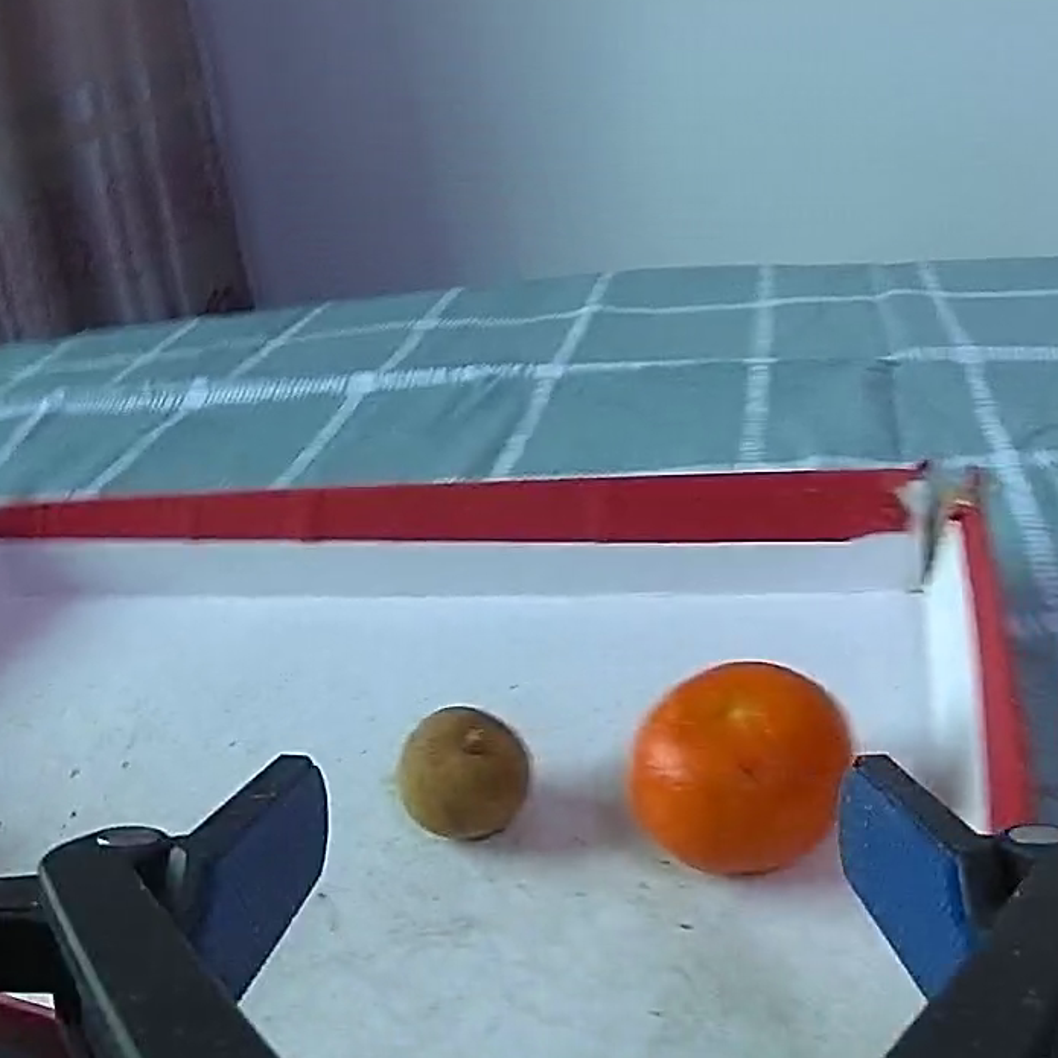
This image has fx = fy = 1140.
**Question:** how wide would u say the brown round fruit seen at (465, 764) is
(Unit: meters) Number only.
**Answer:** 0.028

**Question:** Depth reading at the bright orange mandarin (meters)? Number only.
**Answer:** 0.206

